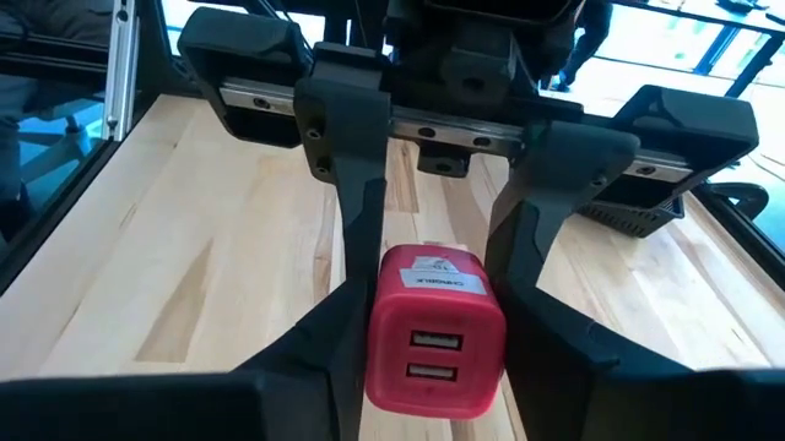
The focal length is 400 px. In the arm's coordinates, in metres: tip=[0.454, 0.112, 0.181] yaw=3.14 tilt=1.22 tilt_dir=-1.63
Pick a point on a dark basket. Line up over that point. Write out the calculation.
Dark basket: at (635, 222)
Going straight down, the gripper lands at: (440, 288)
Gap right in the picture ≈ 0.278 m
Gap up in the picture ≈ 0.263 m
Picture right, in the arm's axes = (cos(yaw), sin(yaw)) = (cos(3.14), sin(3.14)) = (-1.000, 0.002)
Picture up, in the arm's axes = (-sin(yaw), cos(yaw)) = (-0.002, -1.000)
Move = gap right × picture right + gap up × picture up = 0.278 × (-1.000, 0.002) + 0.263 × (-0.002, -1.000) = (-0.279, -0.262) m
New position = tip + move = (0.454, 0.112) + (-0.279, -0.262) = (0.175, -0.150) m
Length of the move = √((-0.279)² + (-0.262)²) = 0.383 m
Lined up to begin with (within 0.02 m)? 0.383 ≥ 0.02, so no
